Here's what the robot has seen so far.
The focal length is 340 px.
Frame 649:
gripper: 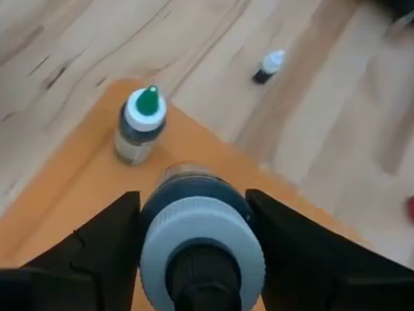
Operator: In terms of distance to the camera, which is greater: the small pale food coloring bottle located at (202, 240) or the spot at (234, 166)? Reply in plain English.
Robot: I think the spot at (234, 166).
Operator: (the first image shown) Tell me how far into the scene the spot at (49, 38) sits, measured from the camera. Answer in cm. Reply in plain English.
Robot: About 32.3 centimetres.
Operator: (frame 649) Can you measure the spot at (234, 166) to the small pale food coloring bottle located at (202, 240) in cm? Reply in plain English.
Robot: It comes to 26.9 centimetres.
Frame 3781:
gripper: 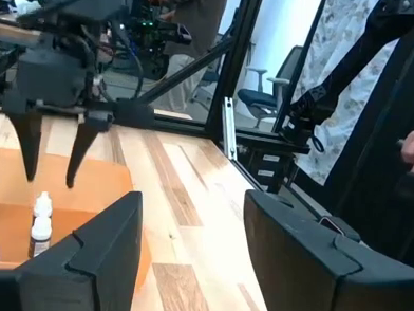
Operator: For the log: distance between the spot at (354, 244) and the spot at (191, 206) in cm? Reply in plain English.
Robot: 44.1 centimetres
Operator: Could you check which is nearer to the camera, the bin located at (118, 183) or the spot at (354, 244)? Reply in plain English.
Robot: The spot at (354, 244), it seems.
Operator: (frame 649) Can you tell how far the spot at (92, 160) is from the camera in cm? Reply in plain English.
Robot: About 30.3 centimetres.
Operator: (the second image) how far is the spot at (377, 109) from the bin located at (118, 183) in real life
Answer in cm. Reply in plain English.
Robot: 234.0 centimetres or so.
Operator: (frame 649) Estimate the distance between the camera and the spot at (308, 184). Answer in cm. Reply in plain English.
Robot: Estimated at 36.4 centimetres.
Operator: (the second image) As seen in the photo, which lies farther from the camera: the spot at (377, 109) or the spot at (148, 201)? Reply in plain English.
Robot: That would be the spot at (377, 109).
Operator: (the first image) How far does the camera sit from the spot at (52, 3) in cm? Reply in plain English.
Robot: 33.5 centimetres.
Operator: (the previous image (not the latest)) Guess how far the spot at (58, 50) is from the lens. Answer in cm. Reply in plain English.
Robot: Close to 32.3 centimetres.
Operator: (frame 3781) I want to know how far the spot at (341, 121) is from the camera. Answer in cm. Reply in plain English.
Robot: 263.9 centimetres, roughly.
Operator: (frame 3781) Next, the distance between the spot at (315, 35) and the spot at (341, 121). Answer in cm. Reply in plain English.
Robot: It comes to 90.3 centimetres.
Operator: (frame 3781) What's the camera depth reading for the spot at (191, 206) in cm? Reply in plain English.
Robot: Somewhere near 50.7 centimetres.
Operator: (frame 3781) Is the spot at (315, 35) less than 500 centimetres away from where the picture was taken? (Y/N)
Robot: Y
